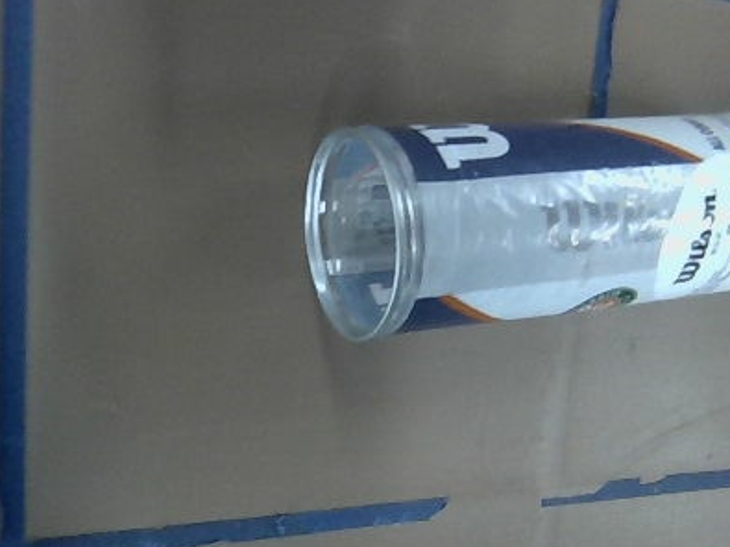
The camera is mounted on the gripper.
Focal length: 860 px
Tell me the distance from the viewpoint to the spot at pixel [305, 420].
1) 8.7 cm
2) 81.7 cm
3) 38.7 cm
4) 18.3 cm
3)
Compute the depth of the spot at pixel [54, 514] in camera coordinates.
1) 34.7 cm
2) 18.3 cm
1)
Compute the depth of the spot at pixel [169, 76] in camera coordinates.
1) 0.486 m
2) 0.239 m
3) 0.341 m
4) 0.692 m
3)
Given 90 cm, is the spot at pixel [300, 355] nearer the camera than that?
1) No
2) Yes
2)
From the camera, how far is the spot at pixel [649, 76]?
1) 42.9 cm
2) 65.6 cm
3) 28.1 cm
1)
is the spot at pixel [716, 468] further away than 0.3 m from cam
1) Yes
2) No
1)
